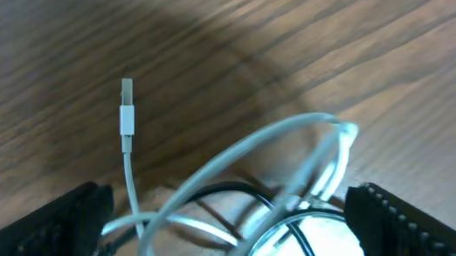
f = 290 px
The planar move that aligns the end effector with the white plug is 2.0 inches left and 0.2 inches up.
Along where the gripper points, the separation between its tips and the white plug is 2.1 inches.
